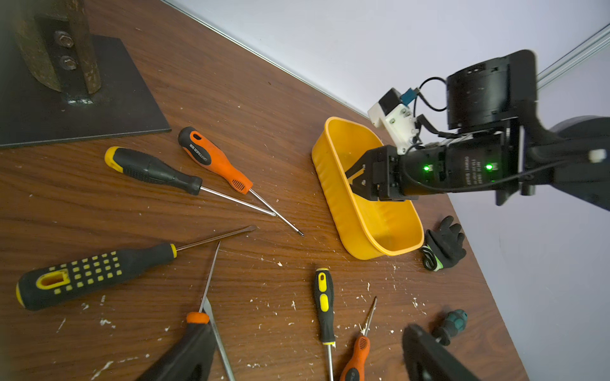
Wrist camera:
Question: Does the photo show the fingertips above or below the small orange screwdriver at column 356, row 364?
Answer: In the photo, the fingertips are above the small orange screwdriver at column 356, row 364.

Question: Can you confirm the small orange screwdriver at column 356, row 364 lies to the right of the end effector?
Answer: yes

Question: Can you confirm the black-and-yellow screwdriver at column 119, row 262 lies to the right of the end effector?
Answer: no

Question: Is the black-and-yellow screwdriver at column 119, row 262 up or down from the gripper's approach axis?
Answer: Move the gripper down.

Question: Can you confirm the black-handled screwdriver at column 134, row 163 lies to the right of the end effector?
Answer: no

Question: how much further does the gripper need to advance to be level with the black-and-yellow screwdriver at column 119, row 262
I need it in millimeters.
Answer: The black-and-yellow screwdriver at column 119, row 262: 75 mm.

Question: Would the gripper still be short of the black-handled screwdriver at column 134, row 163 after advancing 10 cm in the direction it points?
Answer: yes

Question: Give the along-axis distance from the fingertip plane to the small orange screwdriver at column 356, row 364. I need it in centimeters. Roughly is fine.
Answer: Close to 9 cm.

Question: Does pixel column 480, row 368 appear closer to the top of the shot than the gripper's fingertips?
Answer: No.

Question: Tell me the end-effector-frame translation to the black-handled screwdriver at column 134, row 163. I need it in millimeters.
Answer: It's 172 mm to the left, 27 mm up and 148 mm forward.

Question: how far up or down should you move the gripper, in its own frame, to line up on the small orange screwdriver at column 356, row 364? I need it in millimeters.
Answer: In the gripper's own frame, the vertical correction needed to align with the small orange screwdriver at column 356, row 364 is 187 mm down.

